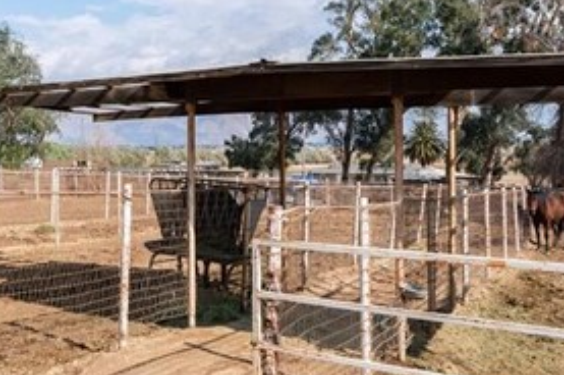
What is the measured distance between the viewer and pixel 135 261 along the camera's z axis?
12.5 metres

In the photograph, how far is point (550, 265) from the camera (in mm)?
3068

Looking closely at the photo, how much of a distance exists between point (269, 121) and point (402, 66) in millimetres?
30899

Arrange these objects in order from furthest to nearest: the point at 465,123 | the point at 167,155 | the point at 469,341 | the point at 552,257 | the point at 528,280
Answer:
the point at 167,155
the point at 465,123
the point at 552,257
the point at 528,280
the point at 469,341

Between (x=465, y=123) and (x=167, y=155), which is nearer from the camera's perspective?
(x=465, y=123)

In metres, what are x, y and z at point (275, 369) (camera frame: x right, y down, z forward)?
(-0.04, 0.97, 3.86)

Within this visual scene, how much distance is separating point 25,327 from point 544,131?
3820 centimetres

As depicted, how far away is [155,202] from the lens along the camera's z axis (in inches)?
331

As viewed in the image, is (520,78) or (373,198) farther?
(373,198)

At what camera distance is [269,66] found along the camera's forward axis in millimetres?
5929

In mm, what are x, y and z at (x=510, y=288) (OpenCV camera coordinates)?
(3420, 1500, 11237)

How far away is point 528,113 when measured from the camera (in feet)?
133

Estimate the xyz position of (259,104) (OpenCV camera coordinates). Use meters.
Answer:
(-0.35, -1.23, 10.42)

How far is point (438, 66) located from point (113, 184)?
1715 cm

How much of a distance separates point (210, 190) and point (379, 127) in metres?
27.8

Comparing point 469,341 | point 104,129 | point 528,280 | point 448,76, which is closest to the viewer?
point 448,76

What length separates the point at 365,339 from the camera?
17.5ft

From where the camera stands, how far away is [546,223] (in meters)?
15.4

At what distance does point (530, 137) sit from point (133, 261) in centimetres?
3377

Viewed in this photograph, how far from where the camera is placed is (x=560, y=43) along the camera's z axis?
2940 cm

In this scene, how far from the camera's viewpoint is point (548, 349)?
7469mm

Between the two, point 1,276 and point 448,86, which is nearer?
point 448,86

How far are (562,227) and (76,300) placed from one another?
12176 millimetres
